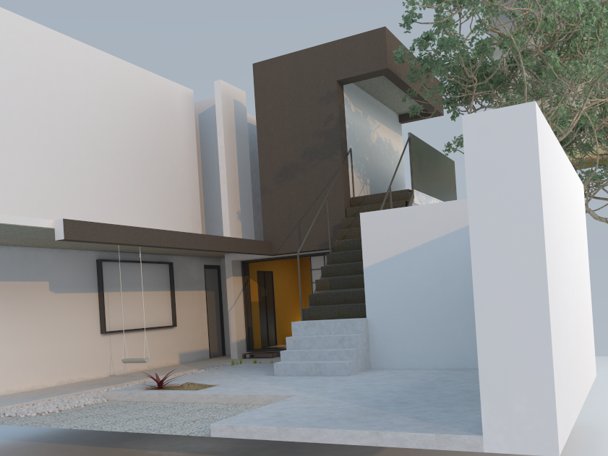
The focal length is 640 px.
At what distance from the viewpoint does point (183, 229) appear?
13172 millimetres

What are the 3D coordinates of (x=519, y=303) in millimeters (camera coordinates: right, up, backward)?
(1455, -509, -4332)

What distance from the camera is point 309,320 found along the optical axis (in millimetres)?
9717

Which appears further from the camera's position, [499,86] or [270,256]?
[270,256]

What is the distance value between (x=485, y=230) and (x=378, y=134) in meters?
9.49

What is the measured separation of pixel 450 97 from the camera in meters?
10.7

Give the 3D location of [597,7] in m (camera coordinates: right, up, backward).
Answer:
(4.12, 3.08, -9.52)

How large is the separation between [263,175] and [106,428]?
7.26 meters

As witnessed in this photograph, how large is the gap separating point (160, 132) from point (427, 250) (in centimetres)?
653

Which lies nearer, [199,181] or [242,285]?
[242,285]

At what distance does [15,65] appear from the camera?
9.98 m

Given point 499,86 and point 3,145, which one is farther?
point 499,86

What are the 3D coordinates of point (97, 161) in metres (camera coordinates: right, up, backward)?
(-3.61, 1.16, -11.26)

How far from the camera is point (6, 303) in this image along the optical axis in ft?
30.1

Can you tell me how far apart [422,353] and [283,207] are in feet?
15.3

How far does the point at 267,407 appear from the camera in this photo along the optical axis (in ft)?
20.0

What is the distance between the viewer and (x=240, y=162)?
13917 millimetres

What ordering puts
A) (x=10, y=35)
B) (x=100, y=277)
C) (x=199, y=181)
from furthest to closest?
1. (x=199, y=181)
2. (x=100, y=277)
3. (x=10, y=35)

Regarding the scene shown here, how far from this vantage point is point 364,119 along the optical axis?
1311 centimetres

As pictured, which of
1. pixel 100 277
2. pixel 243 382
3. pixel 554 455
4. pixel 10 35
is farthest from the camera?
pixel 100 277

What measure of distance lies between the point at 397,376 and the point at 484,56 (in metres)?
4.71

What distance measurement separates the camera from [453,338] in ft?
27.9

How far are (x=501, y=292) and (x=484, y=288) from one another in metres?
0.11
